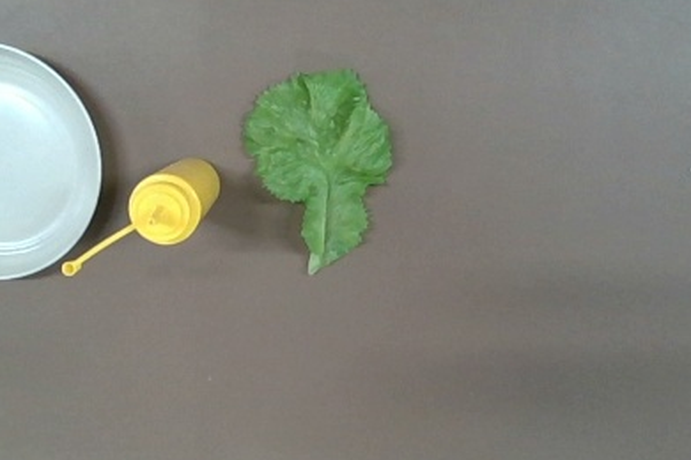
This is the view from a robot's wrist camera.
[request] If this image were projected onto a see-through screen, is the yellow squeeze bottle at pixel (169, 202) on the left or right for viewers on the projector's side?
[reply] left
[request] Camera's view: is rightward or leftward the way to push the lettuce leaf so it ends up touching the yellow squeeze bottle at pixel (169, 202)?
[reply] leftward
